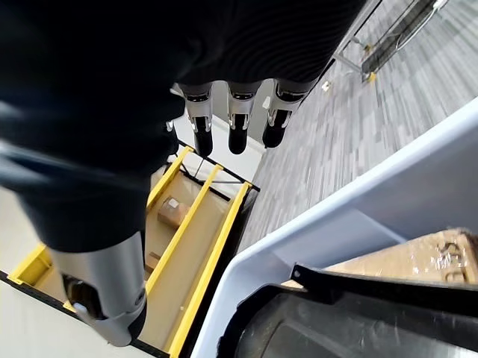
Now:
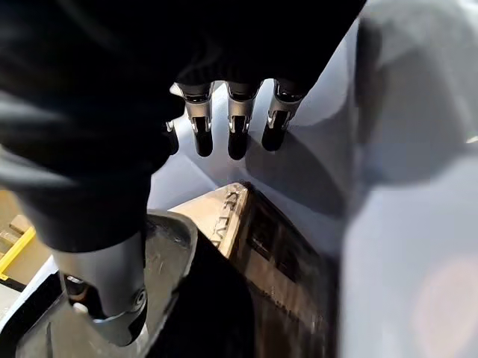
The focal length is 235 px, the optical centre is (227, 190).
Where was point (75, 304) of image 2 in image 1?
on the gripper
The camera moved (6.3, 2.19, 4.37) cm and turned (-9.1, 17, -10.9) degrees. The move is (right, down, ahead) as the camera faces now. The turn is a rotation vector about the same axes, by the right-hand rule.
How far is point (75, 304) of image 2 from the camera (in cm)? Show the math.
Same point in image 1: it moves with the camera, so can't triangulate
Depth by eye ~ 7.9 cm
